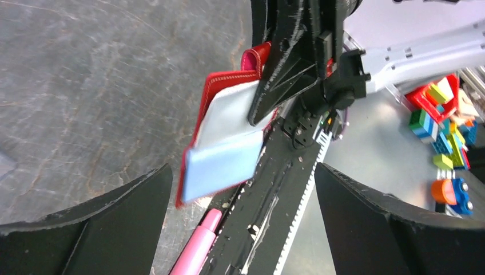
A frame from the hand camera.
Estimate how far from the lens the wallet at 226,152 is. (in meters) 0.237 m
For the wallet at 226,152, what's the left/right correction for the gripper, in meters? left 0.017 m
